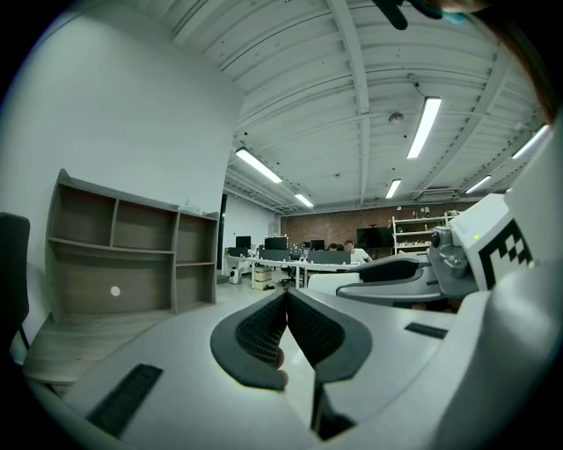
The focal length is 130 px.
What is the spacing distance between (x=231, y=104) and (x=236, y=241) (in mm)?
3240

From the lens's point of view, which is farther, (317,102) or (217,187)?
(317,102)

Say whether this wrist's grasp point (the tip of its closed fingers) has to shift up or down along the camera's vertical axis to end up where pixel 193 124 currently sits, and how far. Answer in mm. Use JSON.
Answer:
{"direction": "up", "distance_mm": 787}

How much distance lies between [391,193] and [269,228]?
4370 mm

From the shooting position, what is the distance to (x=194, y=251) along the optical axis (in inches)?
30.17

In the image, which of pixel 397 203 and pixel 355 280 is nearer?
pixel 355 280

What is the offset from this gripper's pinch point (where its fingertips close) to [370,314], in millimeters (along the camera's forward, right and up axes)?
(-56, 38, 6)

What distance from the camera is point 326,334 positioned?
0.186 ft

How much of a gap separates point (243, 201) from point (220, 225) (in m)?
1.240

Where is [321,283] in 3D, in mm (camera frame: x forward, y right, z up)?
(154, 47, -75)

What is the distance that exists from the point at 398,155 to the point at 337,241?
345.7 cm

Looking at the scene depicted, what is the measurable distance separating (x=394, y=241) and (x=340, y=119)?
4.064m

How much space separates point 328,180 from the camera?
3.488m

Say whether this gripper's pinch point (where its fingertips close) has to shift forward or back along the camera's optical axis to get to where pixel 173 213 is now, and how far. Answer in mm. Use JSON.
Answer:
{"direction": "forward", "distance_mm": 483}

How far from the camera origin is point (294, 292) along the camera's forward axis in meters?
0.100

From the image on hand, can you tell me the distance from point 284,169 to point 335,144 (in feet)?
4.247

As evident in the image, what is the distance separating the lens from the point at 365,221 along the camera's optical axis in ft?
14.646

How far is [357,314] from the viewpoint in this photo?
5.6cm

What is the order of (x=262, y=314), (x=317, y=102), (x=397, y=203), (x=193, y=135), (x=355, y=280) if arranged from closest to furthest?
(x=262, y=314) < (x=355, y=280) < (x=193, y=135) < (x=317, y=102) < (x=397, y=203)

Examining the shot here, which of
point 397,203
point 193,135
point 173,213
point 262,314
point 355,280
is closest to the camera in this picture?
point 262,314

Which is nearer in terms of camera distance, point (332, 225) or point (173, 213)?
point (173, 213)

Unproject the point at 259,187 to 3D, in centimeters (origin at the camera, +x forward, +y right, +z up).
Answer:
(362.7, -68.6, 100.5)

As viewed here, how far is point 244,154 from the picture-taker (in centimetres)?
183.5

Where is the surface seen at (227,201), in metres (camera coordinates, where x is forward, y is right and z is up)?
(4.007, -1.781, 0.688)

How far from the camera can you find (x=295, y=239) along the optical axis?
5.493 m

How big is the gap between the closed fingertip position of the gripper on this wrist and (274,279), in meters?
4.016

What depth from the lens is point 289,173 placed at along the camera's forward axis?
321.9 centimetres
